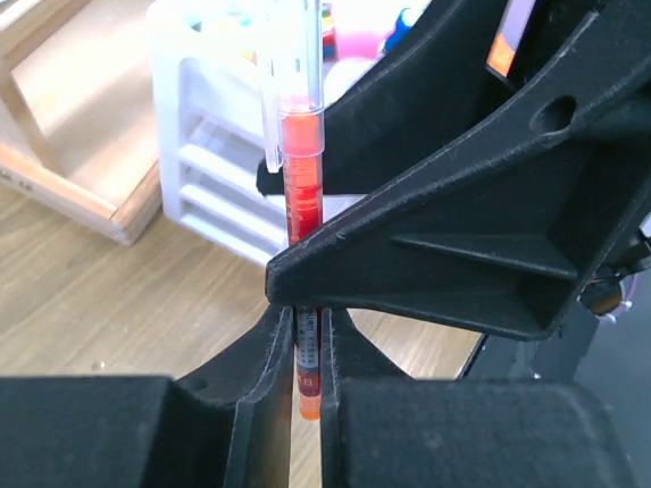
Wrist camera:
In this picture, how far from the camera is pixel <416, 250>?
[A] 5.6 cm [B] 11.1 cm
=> B
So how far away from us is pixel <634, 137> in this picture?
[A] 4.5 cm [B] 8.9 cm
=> B
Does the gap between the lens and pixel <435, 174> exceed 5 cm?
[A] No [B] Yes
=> B
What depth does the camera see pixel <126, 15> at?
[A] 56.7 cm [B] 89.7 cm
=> A
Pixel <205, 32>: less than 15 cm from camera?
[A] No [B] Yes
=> A
